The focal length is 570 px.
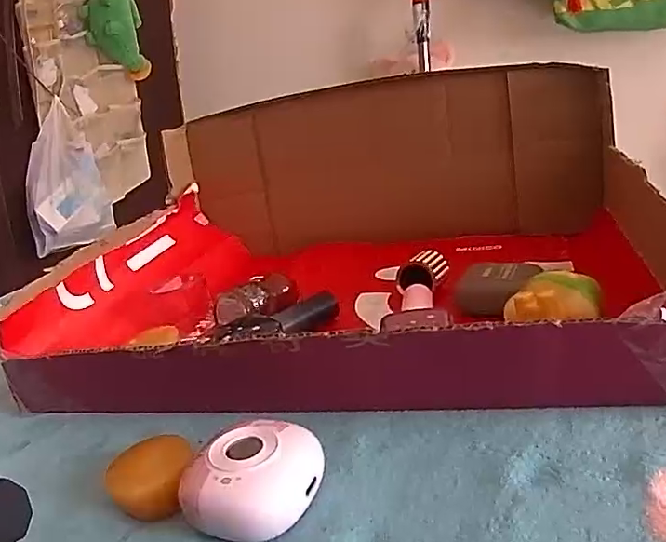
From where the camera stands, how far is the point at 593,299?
0.23 meters

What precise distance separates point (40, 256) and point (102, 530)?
99.1 cm

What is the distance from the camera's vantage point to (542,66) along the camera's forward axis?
39.2 cm

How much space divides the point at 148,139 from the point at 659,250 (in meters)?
1.36

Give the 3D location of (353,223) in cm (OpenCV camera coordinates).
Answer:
(1.7, -3.9, 47.9)

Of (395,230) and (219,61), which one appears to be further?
(219,61)

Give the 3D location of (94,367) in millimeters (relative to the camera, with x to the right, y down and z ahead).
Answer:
(-119, 41, 261)

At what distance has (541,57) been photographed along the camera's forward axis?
1146mm

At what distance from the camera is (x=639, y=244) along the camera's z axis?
274 mm

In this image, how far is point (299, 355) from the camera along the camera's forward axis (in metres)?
0.22

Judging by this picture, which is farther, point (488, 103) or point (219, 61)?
point (219, 61)

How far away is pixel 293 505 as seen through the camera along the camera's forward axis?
0.17 meters

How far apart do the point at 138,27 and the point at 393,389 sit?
1257mm

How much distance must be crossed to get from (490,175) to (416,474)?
0.30m

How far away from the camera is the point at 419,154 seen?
1.459 ft

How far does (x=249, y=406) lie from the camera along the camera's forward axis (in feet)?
0.82

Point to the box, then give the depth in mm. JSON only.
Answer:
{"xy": [353, 372], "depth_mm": 221}

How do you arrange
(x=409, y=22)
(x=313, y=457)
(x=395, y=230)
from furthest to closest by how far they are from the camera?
(x=409, y=22), (x=395, y=230), (x=313, y=457)
